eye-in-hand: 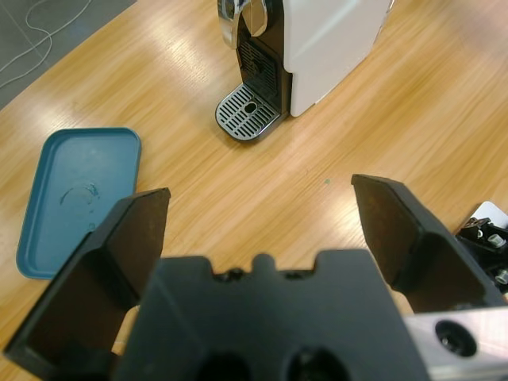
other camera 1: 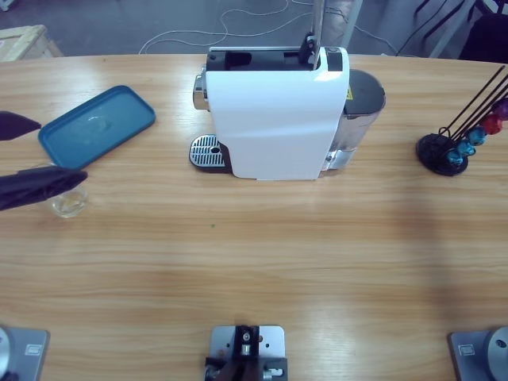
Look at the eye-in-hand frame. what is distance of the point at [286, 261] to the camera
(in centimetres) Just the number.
32.4

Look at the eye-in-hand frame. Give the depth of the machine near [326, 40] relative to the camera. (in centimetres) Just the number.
26.5

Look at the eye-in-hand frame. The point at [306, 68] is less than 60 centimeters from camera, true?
yes

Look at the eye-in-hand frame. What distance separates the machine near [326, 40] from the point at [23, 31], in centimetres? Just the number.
236.0

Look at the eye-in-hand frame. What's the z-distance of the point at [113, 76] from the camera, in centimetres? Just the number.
42.0

